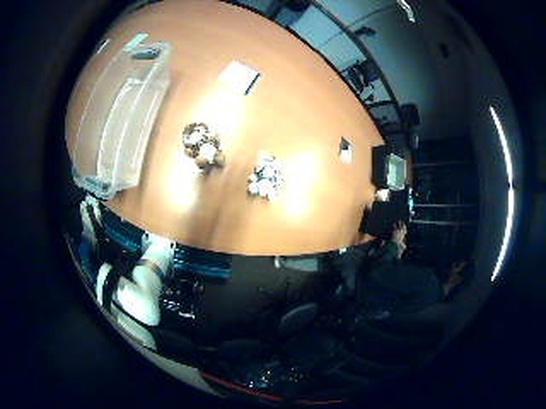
> Who's farther from the camera here, point (x=367, y=181) or point (x=229, y=79)?
point (x=367, y=181)
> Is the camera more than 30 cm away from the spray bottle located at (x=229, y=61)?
spray bottle not visible
> Find the distance between point (x=374, y=229) and the camera. Use cm.
82.9
> Estimate, in the real 3D scene, the distance from point (x=306, y=210) to the orange-brown wooden table located at (x=290, y=103). Use cm.
55.7
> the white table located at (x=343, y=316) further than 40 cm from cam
can't see any white table
